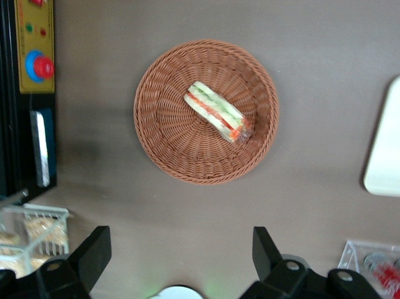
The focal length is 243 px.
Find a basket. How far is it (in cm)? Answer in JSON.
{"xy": [169, 133], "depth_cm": 55.1}
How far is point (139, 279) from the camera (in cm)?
70.0
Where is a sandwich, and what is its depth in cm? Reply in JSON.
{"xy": [217, 120], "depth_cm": 43.9}
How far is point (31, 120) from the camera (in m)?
0.461
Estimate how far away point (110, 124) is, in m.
0.570
